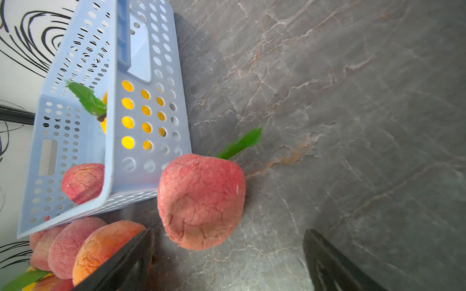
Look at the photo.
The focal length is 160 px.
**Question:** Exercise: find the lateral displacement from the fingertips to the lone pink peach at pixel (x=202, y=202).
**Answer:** 0.016 m to the left

